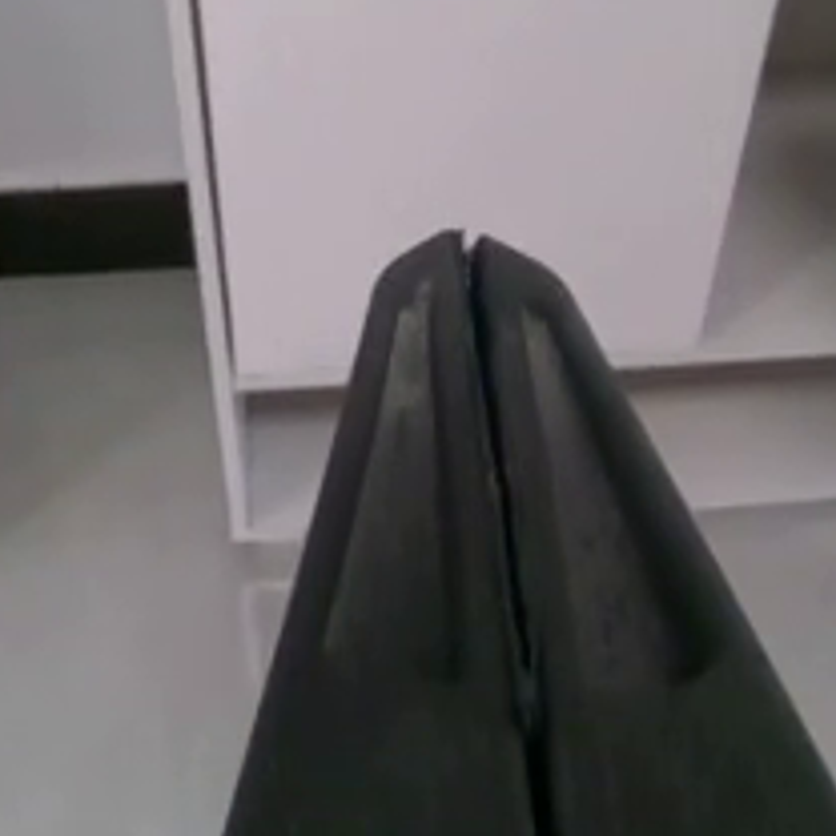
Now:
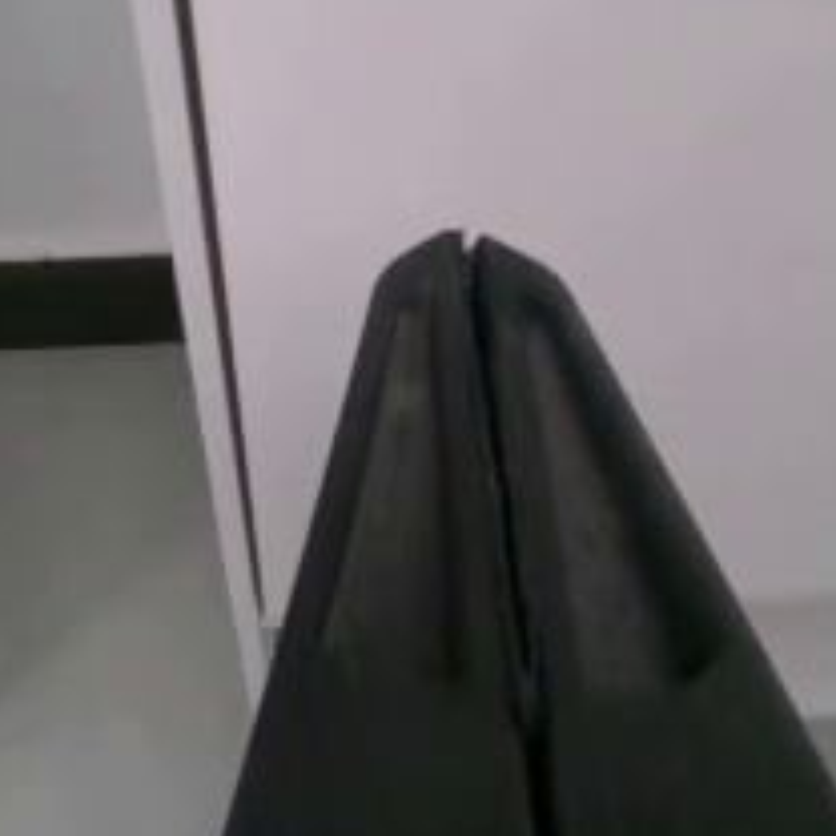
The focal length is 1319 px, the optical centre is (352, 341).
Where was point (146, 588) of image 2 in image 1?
[145, 443]
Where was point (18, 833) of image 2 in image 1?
[43, 611]
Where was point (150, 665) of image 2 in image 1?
[149, 495]
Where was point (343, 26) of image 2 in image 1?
out of view
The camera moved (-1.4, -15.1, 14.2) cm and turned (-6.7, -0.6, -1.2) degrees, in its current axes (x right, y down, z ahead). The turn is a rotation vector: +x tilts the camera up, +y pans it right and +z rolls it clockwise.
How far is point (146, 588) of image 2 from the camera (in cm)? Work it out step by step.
Match in image 1: (145, 443)
Lens distortion: small
With the camera's turn undone = (145, 443) rotated by (6.7, 0.6, 1.2) degrees = (159, 284)
Shift in y = 284 - 588 = -304 px
Pixels from centre = 284 - 341 = -57 px
Depth = (focal length * move down - pixels from centre * move ahead) / shift = (1319 * (-15.1) - (-57) * 14.2) / (-304) = (-19916.9 - (-809.4)) / (-304) = -19107.5 / (-304) = 62.9 cm
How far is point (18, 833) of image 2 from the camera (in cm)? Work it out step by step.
Match in image 1: (43, 611)
Lens distortion: small
With the camera's turn undone = (43, 611) rotated by (6.7, 0.6, 1.2) degrees = (59, 447)
Shift in y = 447 - 833 = -386 px
Pixels from centre = 447 - 341 = 106 px
Depth = (focal length * move down - pixels from centre * move ahead) / shift = (1319 * (-15.1) - 106 * 14.2) / (-386) = (-19916.9 - 1505.2) / (-386) = -21422.1 / (-386) = 55.5 cm
